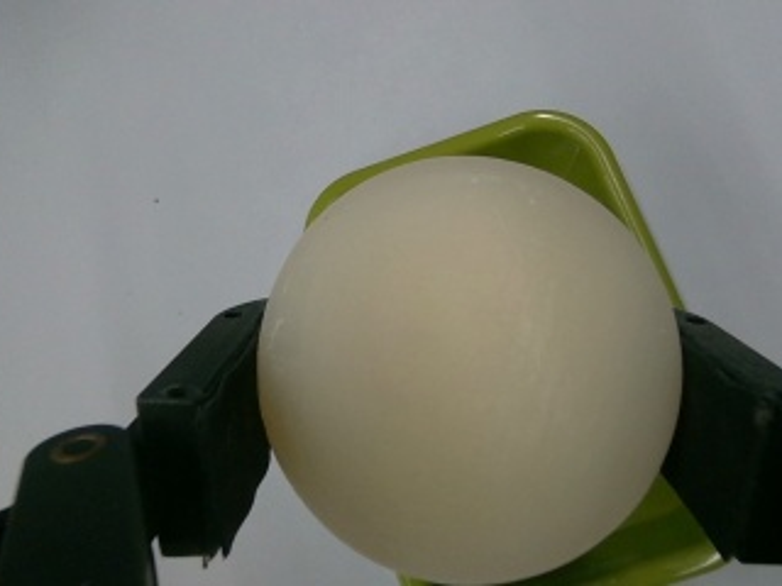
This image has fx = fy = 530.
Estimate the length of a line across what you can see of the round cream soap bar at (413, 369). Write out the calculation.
Actual span ≈ 6.2 cm
Opposite edges: (260, 369), (680, 369)
Span in the image = 680 − 260 = 420 px
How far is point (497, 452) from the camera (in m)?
0.070
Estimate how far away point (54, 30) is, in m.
0.230
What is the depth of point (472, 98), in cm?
19.8
